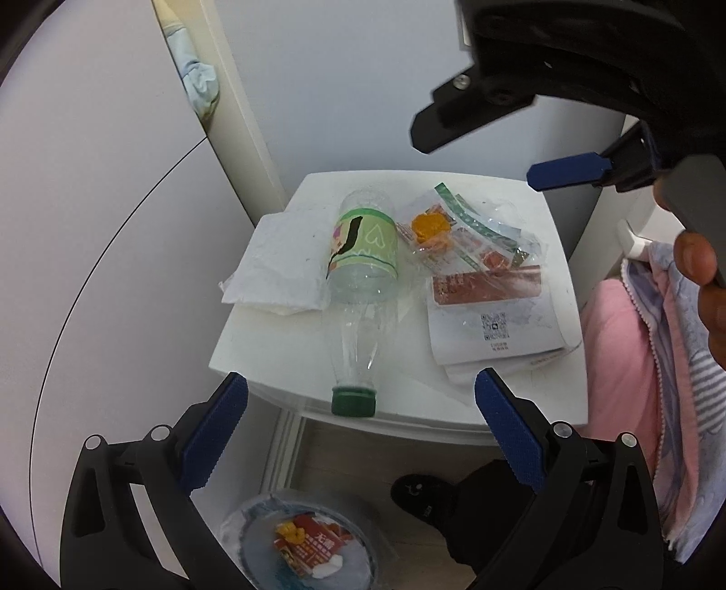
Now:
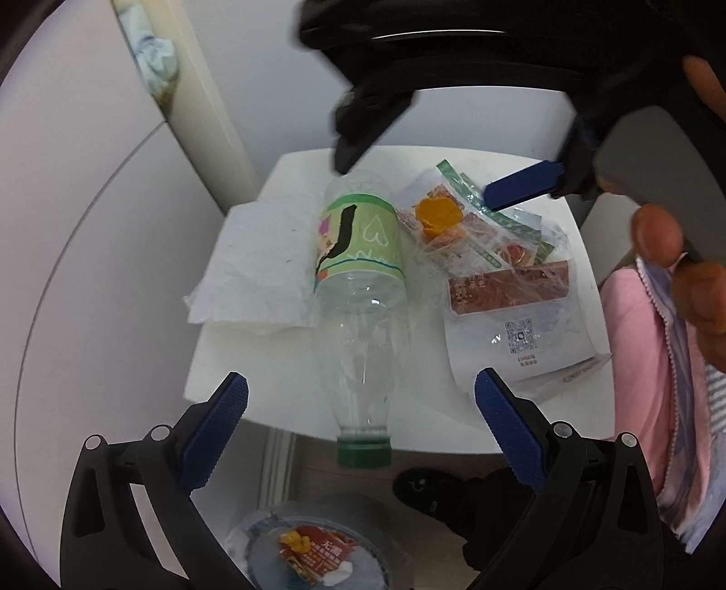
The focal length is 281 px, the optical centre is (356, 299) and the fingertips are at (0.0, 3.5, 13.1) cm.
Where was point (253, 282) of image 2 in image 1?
[277, 275]
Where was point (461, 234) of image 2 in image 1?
[449, 243]
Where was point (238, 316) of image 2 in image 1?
[263, 299]
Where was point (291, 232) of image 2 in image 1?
[311, 237]
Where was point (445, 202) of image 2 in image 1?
[437, 218]
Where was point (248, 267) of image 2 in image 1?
[274, 262]
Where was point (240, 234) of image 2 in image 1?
[268, 237]
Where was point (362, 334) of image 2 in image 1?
[361, 318]
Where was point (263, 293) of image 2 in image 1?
[285, 283]
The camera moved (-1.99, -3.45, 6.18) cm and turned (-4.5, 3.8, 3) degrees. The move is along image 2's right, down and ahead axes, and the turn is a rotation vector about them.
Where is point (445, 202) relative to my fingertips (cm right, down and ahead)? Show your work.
Same point in image 1: (437, 218)
Lens distortion: small
With the camera's turn undone = (437, 218) rotated by (4.5, -3.8, -3) degrees = (414, 191)
Parallax in x = 414 − 445 = -31 px
Pixels from centre = 414 − 356 = 58 px
Depth = (focal length × move right − pixels from centre × move ahead) / parallax = (281 × (-1.99) − 58 × 6.18) / (-31) = (-559.19 − 358.44) / (-31) = -917.63 / (-31) = 29.6 cm
Right of the camera ≈ 10.1 cm
Down from the camera ≈ -11.1 cm
From the fingertips = (right, down, depth) − fingertips = (10.1, -11.1, 29.6) − (0.0, 3.5, 13.1) = (10.1, -14.6, 16.5) cm
Would closing now pinch that exact spot? no
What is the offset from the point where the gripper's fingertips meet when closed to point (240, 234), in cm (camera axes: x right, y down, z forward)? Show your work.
Same point in image 1: (268, 237)
Lens distortion: too large to triangulate
Depth by eye ≈ 30.1 cm
Right of the camera ≈ -13.5 cm
Down from the camera ≈ -7.6 cm
From the fingertips = (right, down, depth) − fingertips = (-13.5, -7.6, 30.1) − (0.0, 3.5, 13.1) = (-13.5, -11.1, 17.0) cm
Would closing now pinch that exact spot? no
